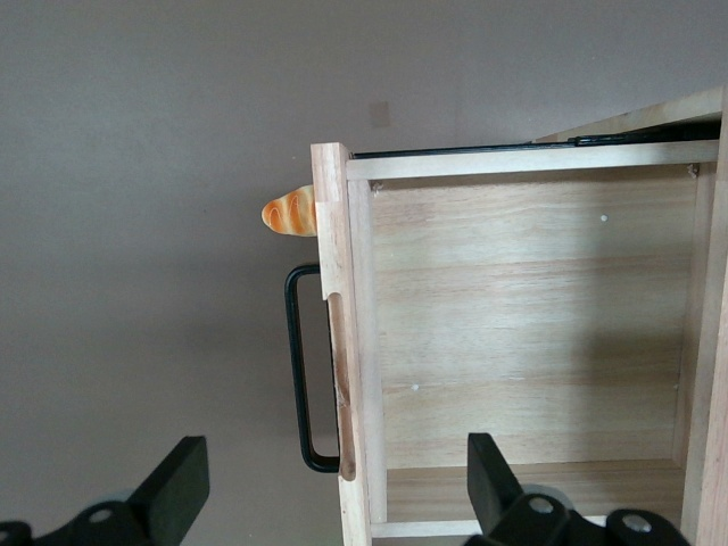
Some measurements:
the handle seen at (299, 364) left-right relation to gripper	left
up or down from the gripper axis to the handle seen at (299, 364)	down
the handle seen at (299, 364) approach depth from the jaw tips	16.5cm
